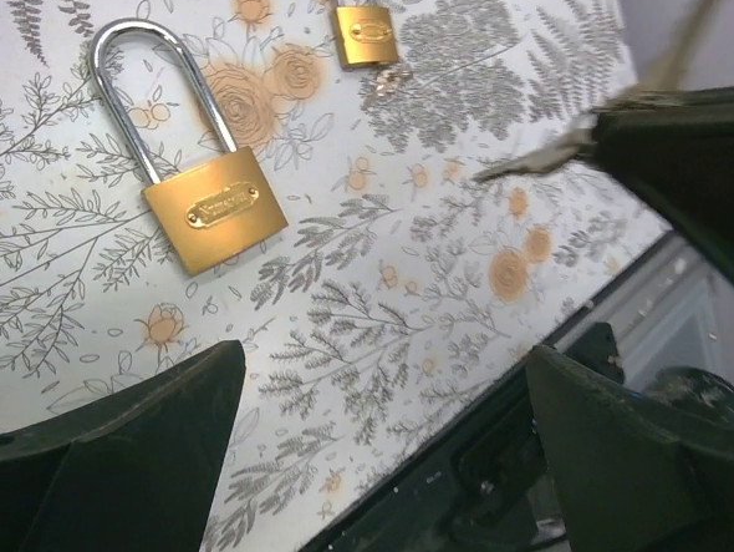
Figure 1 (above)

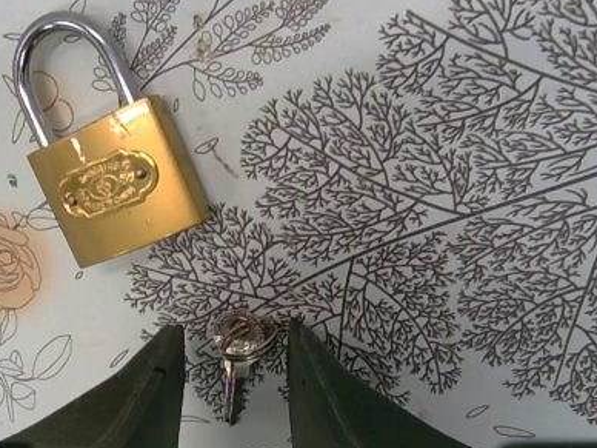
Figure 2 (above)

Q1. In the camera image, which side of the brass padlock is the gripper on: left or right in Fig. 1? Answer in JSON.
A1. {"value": "right"}

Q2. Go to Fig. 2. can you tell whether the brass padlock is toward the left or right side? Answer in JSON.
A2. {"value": "left"}

